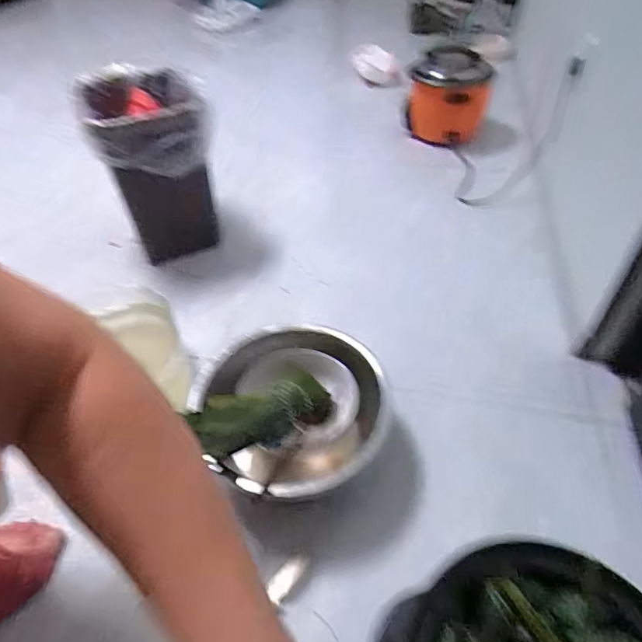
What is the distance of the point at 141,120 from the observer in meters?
0.83

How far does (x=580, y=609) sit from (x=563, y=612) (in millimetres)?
16

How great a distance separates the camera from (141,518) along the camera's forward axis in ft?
0.74

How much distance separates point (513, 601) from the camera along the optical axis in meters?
0.47

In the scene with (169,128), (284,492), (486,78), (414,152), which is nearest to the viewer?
(284,492)

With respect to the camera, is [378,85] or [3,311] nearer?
[3,311]

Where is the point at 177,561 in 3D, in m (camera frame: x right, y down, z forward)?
(-0.068, 0.114, 0.223)

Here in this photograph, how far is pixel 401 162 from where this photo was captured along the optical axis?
5.191 feet

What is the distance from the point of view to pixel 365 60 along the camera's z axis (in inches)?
81.84

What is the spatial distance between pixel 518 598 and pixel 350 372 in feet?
1.15

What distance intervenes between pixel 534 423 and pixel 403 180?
3.603 ft

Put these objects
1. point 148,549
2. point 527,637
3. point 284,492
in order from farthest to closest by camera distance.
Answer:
point 284,492 > point 527,637 > point 148,549

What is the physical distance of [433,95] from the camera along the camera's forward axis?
1.40 meters

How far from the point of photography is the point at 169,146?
0.86 metres

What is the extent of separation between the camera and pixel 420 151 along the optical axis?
152.7 centimetres

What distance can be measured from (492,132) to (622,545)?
1.28 metres

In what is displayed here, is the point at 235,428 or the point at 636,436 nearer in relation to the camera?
the point at 235,428

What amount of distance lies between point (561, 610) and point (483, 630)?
0.08 meters

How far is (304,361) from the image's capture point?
0.73 m

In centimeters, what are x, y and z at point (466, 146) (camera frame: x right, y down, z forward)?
(47.8, -57.3, 153.0)

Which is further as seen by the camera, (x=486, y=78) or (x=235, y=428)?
(x=486, y=78)

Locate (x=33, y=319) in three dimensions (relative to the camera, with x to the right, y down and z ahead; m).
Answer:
(-0.143, -0.001, 0.233)

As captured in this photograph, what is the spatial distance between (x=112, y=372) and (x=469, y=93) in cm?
146.1
